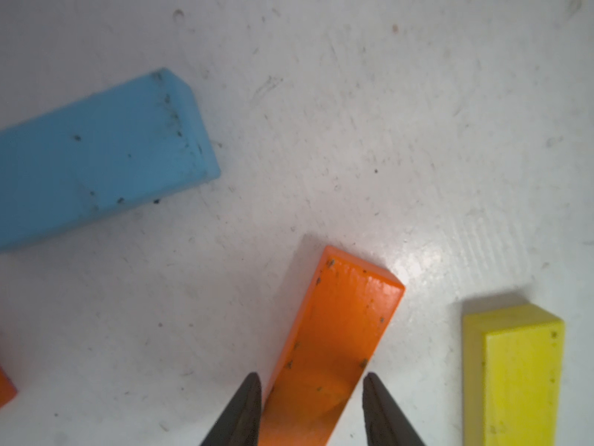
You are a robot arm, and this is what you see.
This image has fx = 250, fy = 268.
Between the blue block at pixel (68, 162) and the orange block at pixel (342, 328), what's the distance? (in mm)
98

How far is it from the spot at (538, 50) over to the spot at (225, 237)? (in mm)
118

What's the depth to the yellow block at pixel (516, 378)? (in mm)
87

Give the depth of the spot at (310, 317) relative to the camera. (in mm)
84

